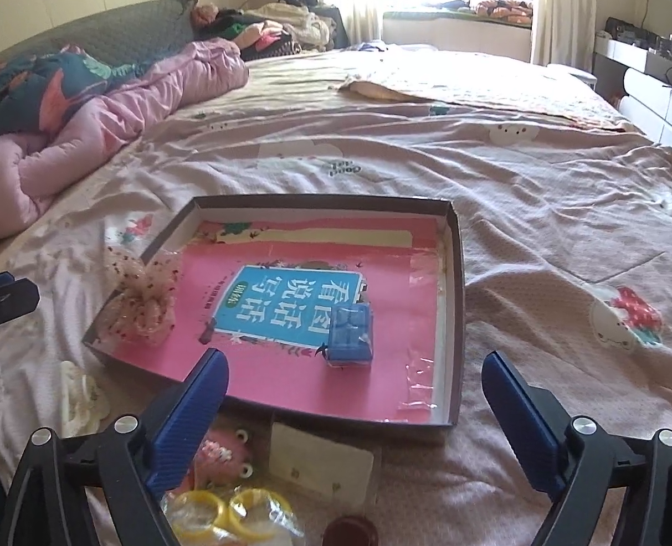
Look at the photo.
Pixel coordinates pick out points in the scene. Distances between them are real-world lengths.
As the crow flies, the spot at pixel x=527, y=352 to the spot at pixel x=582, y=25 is 2.799 m.
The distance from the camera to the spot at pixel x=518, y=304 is 0.250 m.
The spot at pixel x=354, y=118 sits 0.583 m from the camera.
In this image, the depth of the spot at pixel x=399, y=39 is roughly 2.218 m.
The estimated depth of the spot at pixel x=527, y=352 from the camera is 0.222 m.
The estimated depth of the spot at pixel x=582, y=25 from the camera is 1.487 m.
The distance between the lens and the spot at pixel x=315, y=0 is 2.082 m.
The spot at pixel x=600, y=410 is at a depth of 0.172 m.
